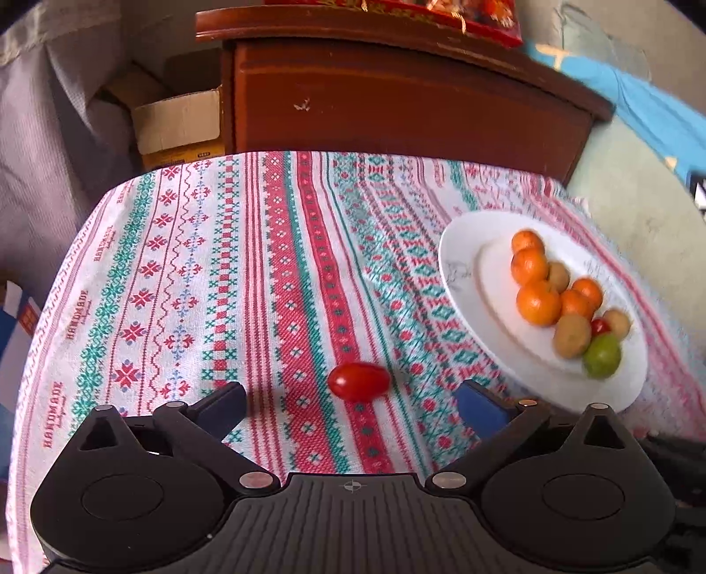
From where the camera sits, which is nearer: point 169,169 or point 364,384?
point 364,384

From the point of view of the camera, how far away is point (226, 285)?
199 mm

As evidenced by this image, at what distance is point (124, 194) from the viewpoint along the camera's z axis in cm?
23.7

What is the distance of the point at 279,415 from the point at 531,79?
380 millimetres

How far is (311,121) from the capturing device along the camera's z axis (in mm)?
273

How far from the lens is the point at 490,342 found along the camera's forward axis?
0.179 m

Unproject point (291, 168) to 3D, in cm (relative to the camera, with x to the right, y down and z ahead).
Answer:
(-5.7, -12.3, 27.7)

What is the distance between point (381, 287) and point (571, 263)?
19.8cm

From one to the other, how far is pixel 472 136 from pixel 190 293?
31.8 cm

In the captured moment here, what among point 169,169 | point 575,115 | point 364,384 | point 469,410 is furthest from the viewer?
point 575,115

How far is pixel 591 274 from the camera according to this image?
25.4 centimetres

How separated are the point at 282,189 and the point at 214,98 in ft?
0.665

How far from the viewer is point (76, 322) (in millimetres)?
158

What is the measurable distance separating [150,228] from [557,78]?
436 millimetres

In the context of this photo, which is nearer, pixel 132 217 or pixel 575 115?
pixel 132 217

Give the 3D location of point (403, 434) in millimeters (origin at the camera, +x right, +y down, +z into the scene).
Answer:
(24, 64, 152)

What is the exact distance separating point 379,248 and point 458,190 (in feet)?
0.468

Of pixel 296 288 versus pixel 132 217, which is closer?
pixel 296 288

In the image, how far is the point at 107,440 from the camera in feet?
0.220

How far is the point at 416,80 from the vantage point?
255mm

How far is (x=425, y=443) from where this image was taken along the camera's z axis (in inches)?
5.92

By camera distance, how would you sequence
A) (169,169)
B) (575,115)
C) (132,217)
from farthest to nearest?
1. (575,115)
2. (169,169)
3. (132,217)

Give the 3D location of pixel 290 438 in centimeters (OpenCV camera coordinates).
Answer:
(-3.0, 6.3, 14.4)
